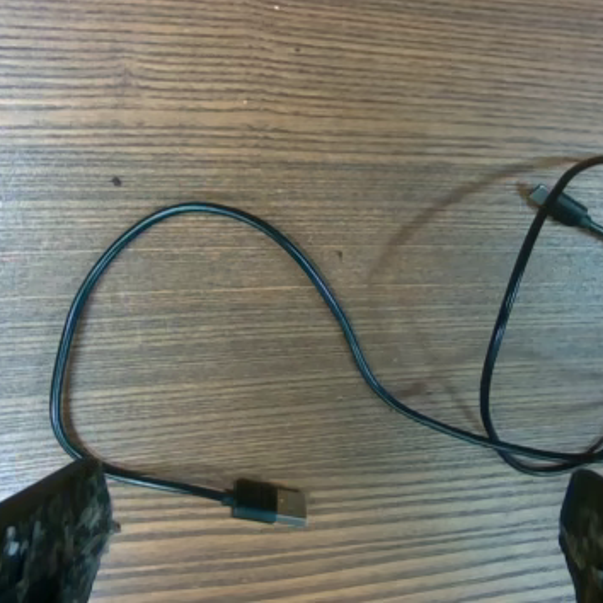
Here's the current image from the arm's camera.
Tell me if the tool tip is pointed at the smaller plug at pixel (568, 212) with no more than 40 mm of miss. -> No
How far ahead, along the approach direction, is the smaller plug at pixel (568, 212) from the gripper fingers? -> Looks like 14.6 cm.
